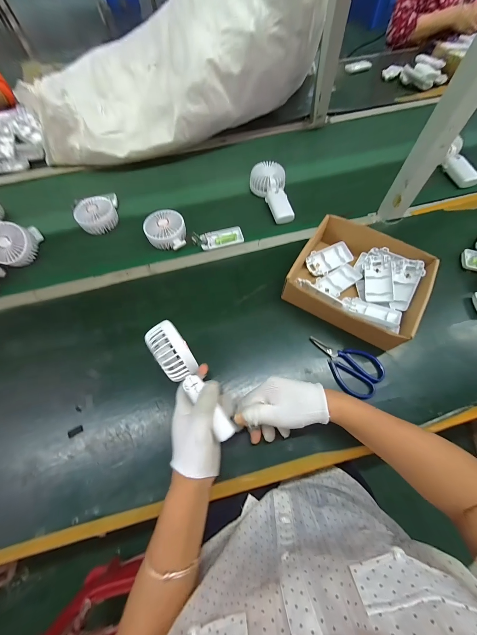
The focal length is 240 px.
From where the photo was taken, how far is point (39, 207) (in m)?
0.727

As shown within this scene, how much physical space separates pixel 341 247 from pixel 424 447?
36.1 cm

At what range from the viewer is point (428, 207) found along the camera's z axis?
551mm

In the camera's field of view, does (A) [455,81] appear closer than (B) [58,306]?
Yes

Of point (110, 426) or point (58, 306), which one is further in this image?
point (58, 306)

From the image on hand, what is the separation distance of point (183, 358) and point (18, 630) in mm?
1246

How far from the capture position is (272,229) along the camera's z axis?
2.191 feet

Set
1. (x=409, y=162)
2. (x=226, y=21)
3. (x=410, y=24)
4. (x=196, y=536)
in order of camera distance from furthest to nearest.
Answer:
(x=410, y=24)
(x=226, y=21)
(x=409, y=162)
(x=196, y=536)

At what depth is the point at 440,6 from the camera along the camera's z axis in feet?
2.916

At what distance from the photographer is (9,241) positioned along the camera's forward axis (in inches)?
20.04

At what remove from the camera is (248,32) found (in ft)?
1.908

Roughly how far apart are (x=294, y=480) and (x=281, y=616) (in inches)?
10.50

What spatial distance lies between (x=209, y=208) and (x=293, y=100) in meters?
0.489

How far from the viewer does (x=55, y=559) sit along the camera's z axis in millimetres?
871

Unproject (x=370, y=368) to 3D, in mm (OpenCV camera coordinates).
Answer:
(227, 87, 416)

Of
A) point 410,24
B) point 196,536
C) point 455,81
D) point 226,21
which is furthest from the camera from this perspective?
point 410,24

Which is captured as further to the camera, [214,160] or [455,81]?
[214,160]

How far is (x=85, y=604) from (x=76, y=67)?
148.4cm

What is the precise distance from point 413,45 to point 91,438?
167.7cm

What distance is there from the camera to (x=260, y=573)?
0.274 m

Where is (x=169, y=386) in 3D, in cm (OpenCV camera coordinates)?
(-11.5, 11.6, 40.3)

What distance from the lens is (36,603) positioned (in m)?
0.821

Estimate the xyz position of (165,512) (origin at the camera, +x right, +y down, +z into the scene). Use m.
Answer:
(-0.088, 0.238, 0.293)
